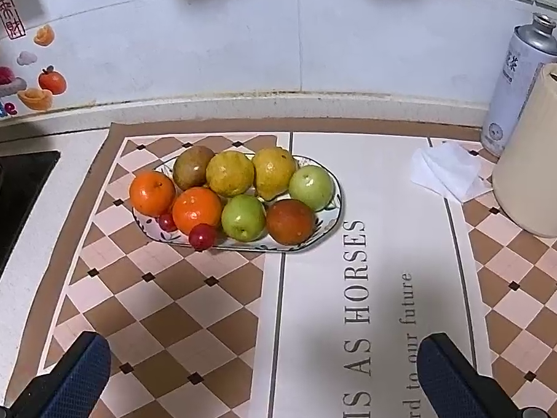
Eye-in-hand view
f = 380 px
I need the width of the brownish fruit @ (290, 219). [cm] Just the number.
5.6
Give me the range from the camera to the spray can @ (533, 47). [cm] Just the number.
37.3
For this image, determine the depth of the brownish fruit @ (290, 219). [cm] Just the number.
42.9
